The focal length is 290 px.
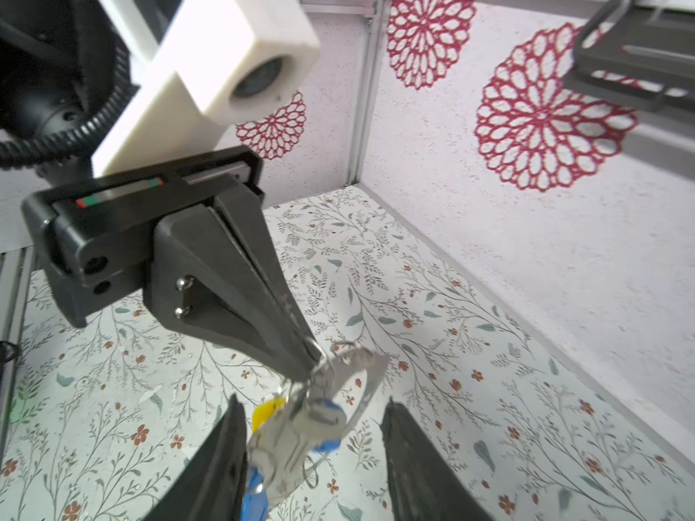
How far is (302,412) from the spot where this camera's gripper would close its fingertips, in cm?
3.6

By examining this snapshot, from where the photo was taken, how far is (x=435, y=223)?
67.7 cm

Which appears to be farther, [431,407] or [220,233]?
[431,407]

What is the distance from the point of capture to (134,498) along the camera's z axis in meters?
0.291

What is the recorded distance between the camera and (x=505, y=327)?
530mm

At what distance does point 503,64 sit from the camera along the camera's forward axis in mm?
479

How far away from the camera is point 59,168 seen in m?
0.112

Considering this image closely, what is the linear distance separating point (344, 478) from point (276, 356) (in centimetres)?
29.2

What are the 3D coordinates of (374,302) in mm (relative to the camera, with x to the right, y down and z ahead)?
(44, 68, 523)

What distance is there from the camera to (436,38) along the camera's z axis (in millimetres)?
549

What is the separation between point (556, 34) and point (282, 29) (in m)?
0.511

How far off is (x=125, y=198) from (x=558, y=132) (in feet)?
1.789

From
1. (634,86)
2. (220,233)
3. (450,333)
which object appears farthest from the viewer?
(450,333)

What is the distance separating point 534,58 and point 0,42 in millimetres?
569

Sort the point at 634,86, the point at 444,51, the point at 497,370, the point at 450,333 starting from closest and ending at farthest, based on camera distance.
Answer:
the point at 634,86 < the point at 497,370 < the point at 450,333 < the point at 444,51

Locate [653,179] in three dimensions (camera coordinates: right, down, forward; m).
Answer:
(0.370, -0.093, 0.394)

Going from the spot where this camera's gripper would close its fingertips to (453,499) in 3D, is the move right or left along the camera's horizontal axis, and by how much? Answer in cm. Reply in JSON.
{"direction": "right", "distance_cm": 3.2}

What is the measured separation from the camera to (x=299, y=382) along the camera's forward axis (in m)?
0.125

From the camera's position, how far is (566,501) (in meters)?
0.364

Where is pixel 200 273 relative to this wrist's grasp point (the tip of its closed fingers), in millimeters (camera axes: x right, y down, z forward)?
(-45, -43, 11)

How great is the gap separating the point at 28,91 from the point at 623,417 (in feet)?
2.202

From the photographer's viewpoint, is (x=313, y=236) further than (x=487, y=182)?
Yes

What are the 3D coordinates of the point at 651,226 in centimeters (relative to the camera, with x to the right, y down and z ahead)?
(38.0, -4.1, 41.0)

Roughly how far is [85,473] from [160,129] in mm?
397

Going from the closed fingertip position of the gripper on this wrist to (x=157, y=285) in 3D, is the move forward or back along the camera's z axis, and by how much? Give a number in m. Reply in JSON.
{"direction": "forward", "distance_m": 0.024}

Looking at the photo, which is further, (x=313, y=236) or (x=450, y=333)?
(x=313, y=236)

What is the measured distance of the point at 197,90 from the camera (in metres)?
0.071
